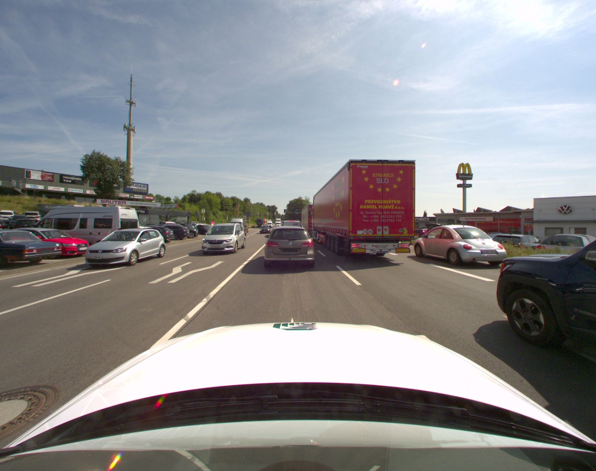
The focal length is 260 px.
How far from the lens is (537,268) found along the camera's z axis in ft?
10.8

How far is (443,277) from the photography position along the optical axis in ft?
24.6

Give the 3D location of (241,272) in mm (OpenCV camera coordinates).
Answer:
(-1754, 1130, 8216)

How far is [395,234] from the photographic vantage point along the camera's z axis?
1028 cm

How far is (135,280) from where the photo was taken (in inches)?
289

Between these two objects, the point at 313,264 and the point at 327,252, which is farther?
the point at 327,252

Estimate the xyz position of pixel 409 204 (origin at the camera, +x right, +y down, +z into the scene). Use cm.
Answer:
(435, -119, 1031)

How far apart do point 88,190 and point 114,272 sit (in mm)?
79858

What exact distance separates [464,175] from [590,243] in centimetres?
5484

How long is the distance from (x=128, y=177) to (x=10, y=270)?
60.4m

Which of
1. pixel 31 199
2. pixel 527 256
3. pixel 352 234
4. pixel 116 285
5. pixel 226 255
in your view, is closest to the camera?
pixel 527 256

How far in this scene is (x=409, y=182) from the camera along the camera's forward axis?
1025 cm

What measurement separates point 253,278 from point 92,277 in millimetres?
5092

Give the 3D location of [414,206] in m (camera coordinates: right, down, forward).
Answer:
(4.48, -1.12, 10.26)

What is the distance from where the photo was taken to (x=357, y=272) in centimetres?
832

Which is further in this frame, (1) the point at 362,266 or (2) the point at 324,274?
(1) the point at 362,266

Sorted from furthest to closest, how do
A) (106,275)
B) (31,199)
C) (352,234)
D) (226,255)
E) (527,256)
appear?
(31,199), (226,255), (352,234), (106,275), (527,256)

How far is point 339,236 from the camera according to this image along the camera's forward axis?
1271 cm

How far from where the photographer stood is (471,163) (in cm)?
4910

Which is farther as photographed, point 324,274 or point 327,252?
point 327,252

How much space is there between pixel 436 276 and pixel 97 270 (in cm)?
1115

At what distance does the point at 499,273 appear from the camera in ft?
12.9

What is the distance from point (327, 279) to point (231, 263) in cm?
462
